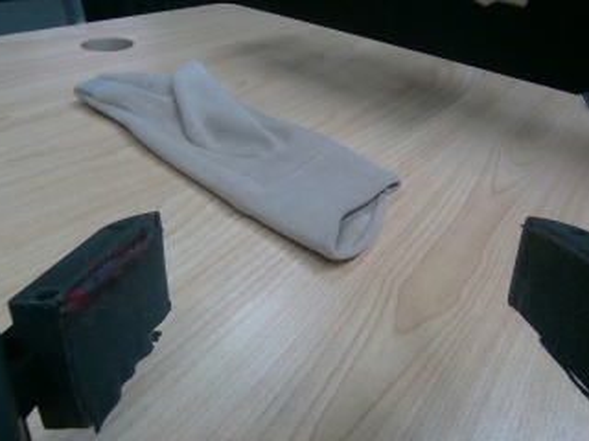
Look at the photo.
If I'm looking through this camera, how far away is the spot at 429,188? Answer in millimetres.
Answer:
The spot at 429,188 sits about 235 millimetres away.
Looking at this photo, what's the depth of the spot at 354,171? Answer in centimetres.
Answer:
Close to 24.5 centimetres.
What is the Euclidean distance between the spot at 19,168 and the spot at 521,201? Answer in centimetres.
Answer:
28.8 centimetres
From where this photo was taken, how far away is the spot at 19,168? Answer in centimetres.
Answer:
It's roughly 22.3 centimetres from the lens.
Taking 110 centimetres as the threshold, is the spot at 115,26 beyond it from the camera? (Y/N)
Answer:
N.
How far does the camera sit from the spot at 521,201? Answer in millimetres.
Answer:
It's roughly 232 millimetres from the lens.
